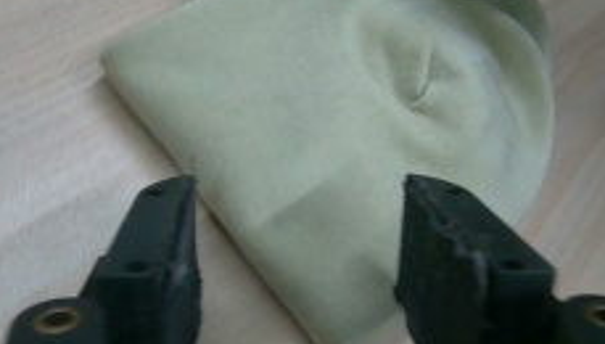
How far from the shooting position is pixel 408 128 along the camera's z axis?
11.9cm

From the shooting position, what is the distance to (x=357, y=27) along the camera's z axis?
13.6cm

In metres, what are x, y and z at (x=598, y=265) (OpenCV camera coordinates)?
(0.081, 0.026, 0.164)

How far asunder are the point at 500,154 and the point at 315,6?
0.05 metres

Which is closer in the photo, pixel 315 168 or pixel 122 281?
pixel 122 281

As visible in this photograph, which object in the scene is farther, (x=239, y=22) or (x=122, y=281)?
(x=239, y=22)

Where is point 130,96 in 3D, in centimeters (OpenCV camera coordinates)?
(-3.7, -1.6, 12.3)

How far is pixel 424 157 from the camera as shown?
0.386 ft

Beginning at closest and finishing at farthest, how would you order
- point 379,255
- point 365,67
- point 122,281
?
point 122,281, point 379,255, point 365,67

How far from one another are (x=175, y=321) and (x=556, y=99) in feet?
0.51

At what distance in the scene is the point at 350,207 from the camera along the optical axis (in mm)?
106

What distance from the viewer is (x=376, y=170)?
0.11m

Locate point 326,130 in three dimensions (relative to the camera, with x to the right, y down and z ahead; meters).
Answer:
(0.004, -0.008, 0.112)

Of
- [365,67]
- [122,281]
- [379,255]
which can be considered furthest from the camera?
[365,67]

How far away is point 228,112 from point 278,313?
43 mm

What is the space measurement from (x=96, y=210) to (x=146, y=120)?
0.02 meters

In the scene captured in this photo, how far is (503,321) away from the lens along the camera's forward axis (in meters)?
0.07

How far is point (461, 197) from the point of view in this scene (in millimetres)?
89

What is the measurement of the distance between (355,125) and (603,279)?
94 mm

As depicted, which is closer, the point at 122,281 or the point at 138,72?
the point at 122,281

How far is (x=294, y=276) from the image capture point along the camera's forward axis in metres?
0.12

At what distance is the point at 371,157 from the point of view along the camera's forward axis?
11.2cm

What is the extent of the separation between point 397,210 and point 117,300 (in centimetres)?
5.8
